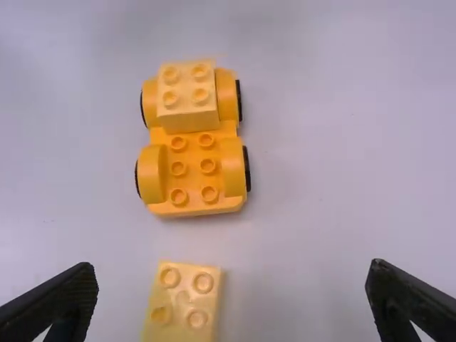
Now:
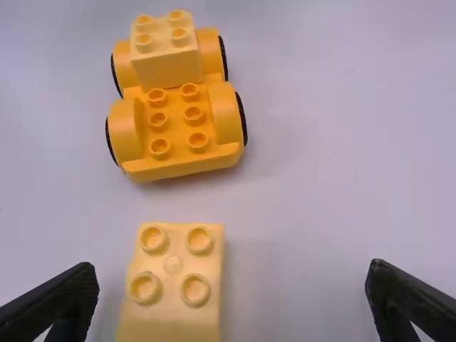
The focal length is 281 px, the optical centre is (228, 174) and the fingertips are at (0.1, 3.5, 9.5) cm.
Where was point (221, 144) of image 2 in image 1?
[227, 197]
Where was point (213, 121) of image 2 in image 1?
[222, 174]
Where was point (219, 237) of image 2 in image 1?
[217, 281]
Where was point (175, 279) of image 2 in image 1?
[183, 310]
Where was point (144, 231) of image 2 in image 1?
[162, 271]
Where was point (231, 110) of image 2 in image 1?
[238, 167]
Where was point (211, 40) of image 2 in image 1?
[229, 86]
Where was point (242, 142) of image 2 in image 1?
[245, 193]
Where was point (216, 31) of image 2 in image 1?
[234, 76]
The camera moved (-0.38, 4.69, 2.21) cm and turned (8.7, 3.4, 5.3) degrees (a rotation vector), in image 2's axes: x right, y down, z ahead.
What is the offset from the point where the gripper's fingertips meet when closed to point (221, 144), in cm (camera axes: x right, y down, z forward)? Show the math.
Match in image 1: (227, 197)
Lens distortion: small
Without the rotation = (227, 197) rotated by (-8.7, -3.4, -5.3) degrees = (214, 242)
Parallax in y = 242 - 144 = 98 px
Pixels from centre = 242 - 174 = 68 px
Depth = (focal length · move down - pixels from centre · move ahead) / parallax = (281 · 4.69 - 68 · 2.21) / 98 = (1317.89 - 150.28) / 98 = 1167.61 / 98 = 11.9 cm
Right of the camera = (x - centre x) · depth / focal length = (221 - 228) · 11.9 / 281 = -0.3 cm
Down from the camera = (y - centre y) · depth / focal length = (144 - 174) · 11.9 / 281 = -1.3 cm
Offset = (right, down, depth) - fingertips = (-0.3, -1.3, 11.9) - (0.1, 3.5, 9.5) = (-0.4, -4.8, 2.4) cm
Would the fingertips close on that exact spot? no
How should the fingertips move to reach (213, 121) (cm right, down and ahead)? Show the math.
Match in image 1: (222, 174)
Lens distortion: small
Without the rotation = (222, 174) rotated by (-8.7, -3.4, -5.3) degrees = (207, 218)
Parallax in y = 218 - 121 = 97 px
Pixels from centre = 218 - 174 = 44 px
Depth = (focal length · move down - pixels from centre · move ahead) / parallax = (281 · 4.69 - 44 · 2.21) / 97 = (1317.89 - 97.24) / 97 = 1220.65 / 97 = 12.6 cm
Right of the camera = (x - centre x) · depth / focal length = (213 - 228) · 12.6 / 281 = -0.7 cm
Down from the camera = (y - centre y) · depth / focal length = (121 - 174) · 12.6 / 281 = -2.4 cm
Offset = (right, down, depth) - fingertips = (-0.7, -2.4, 12.6) - (0.1, 3.5, 9.5) = (-0.8, -5.9, 3.1) cm
Would the fingertips close on that exact spot? no
